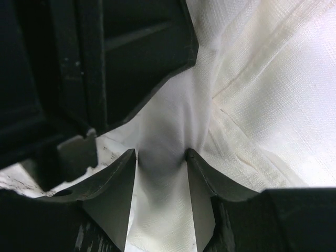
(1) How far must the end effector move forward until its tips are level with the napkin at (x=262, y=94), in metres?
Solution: ~0.017 meters
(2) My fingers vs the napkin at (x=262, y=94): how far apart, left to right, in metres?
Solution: right 0.065 meters
